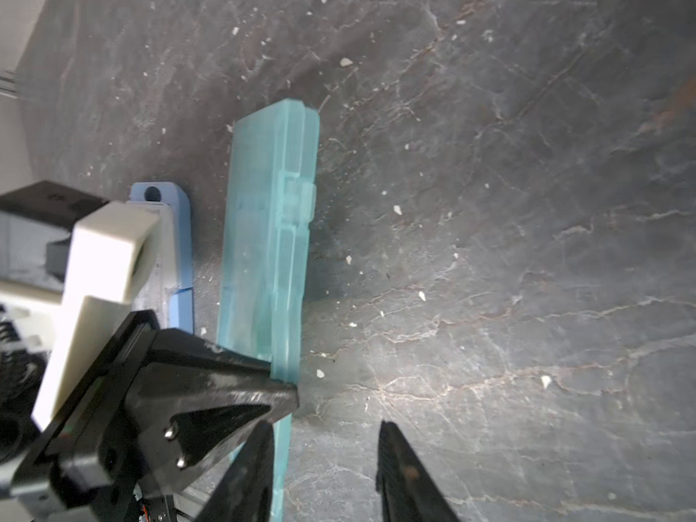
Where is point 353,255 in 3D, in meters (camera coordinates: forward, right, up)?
(0.228, 0.003, 0.003)

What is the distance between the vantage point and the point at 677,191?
0.477 feet

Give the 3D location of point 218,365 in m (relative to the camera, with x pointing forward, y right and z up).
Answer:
(0.155, -0.069, -0.052)

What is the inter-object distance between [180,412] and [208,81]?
0.280 meters

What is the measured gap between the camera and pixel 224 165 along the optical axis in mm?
287

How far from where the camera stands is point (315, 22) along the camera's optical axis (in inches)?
8.79

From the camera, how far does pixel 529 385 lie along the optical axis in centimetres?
18.2

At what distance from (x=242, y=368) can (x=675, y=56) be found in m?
0.243

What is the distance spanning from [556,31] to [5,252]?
10.00 inches

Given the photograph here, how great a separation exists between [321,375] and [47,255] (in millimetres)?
200

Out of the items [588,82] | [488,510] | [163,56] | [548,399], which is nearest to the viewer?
[588,82]

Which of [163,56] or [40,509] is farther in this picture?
[163,56]

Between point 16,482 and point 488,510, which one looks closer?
point 16,482

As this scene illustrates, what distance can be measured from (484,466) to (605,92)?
0.207m

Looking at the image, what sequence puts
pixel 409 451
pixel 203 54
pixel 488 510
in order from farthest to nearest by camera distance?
pixel 203 54 > pixel 488 510 > pixel 409 451

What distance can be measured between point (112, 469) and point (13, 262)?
0.083m

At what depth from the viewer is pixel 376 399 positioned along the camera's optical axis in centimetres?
23.2

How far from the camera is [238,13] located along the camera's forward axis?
25.8cm

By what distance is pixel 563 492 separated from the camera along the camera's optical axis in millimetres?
179

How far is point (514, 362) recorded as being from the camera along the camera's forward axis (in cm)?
18.4

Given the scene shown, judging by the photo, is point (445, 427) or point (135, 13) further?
point (135, 13)

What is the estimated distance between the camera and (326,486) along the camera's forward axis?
266 millimetres

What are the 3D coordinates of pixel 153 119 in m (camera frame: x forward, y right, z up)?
(0.337, -0.226, 0.153)
